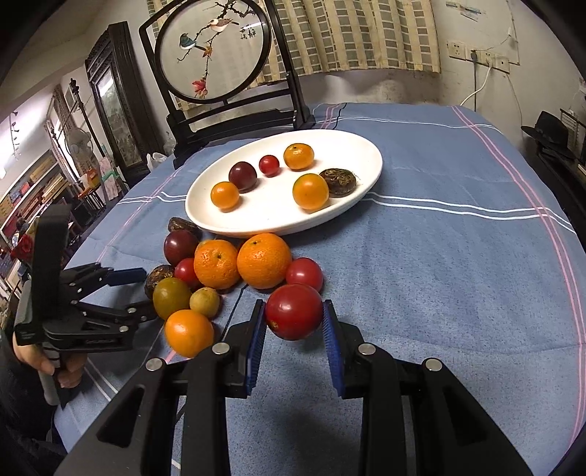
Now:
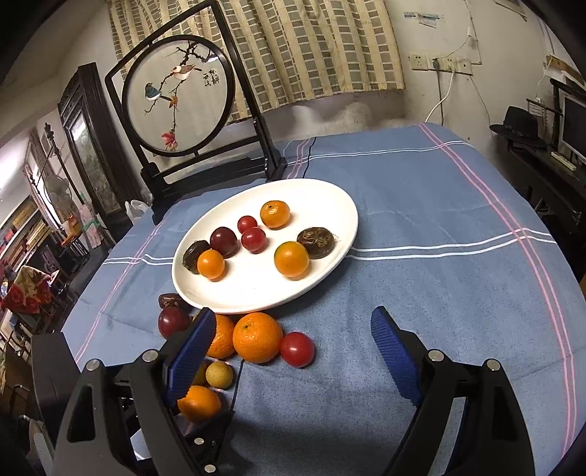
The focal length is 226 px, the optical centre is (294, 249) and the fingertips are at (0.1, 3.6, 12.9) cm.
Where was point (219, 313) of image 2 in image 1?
[229, 236]
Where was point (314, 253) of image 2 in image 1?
[334, 191]
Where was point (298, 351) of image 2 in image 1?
[306, 277]
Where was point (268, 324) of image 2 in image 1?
[278, 244]
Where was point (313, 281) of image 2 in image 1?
[331, 213]
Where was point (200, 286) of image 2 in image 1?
[212, 212]
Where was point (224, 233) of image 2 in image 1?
[244, 167]
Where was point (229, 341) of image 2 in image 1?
[234, 263]
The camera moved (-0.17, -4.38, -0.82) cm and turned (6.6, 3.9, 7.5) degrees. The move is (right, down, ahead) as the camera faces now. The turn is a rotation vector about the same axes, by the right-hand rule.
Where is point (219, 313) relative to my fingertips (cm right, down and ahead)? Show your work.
Match in image 1: (229, 236)
Lens distortion: too large to triangulate
Depth by eye ≈ 20.2 cm
Right of the camera ≈ -7.2 cm
Down from the camera ≈ 6.2 cm
Offset = (right, down, depth) − fingertips = (-7.2, 6.2, 20.2) − (0.1, 3.6, 12.9) = (-7.3, 2.6, 7.3) cm
Would closing now pinch that exact spot? no
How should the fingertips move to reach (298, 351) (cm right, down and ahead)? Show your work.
Match in image 1: (306, 277)
Lens distortion: too large to triangulate
Depth by eye ≈ 16.3 cm
Right of the camera ≈ 0.3 cm
Down from the camera ≈ 7.9 cm
Offset = (right, down, depth) − fingertips = (0.3, 7.9, 16.3) − (0.1, 3.6, 12.9) = (0.2, 4.3, 3.4) cm
Would closing now pinch that exact spot? no
